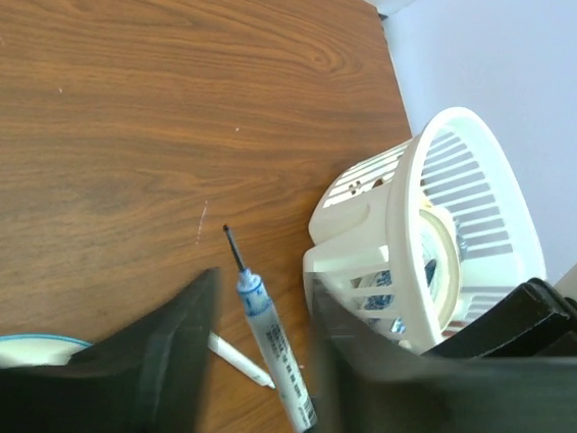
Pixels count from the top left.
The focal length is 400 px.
In camera coordinates, point (x=293, y=115) has a depth of 0.52 m.
The camera is separated from point (x=351, y=60) by 0.66 m.
From the look of it, point (x=490, y=85) is 0.73 m from the camera.
Seen from the camera, point (x=167, y=286) lies at a depth of 0.34 m.
Measured point to point, point (x=351, y=60) and point (x=167, y=286) are 0.50 m apart.
The depth at point (x=161, y=11) is 0.40 m.
